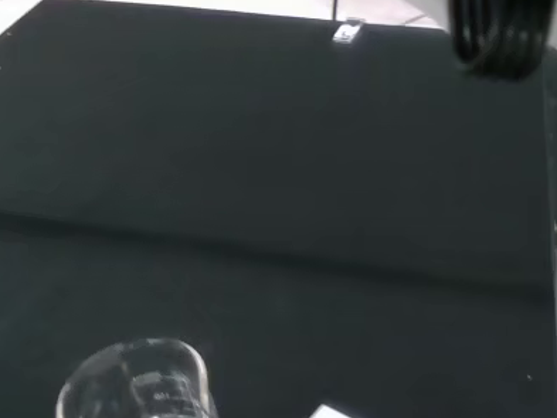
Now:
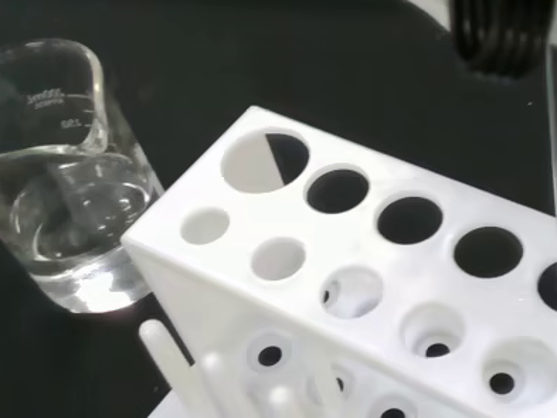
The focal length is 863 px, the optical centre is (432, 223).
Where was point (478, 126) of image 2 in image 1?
[488, 395]
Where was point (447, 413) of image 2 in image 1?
out of view
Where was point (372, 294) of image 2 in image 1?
out of view
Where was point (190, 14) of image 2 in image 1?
[245, 274]
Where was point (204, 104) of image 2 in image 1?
[257, 360]
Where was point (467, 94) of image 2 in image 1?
[478, 363]
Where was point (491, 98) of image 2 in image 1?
[498, 369]
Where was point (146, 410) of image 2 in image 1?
out of view
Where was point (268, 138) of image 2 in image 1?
out of view
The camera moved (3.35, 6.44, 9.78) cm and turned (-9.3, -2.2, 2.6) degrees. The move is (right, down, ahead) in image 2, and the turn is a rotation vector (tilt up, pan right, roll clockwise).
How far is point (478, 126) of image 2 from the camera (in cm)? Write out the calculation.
Match in image 1: (488, 395)
Lens distortion: small
Without the rotation = (488, 395) rotated by (9.3, 2.2, -2.6) degrees = (525, 250)
Parallax in y = 250 - 126 = 124 px
Pixels from centre = 250 - 223 = 27 px
Depth = (focal length · move down - pixels from centre · move ahead) / parallax = (863 · 6.44 - 27 · 9.78) / 124 = (5557.72 - 264.06) / 124 = 5293.66 / 124 = 42.7 cm
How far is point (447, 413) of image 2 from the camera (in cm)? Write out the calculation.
Match in image 1: out of view, so can't triangulate
Estimated depth ≈ 32.6 cm
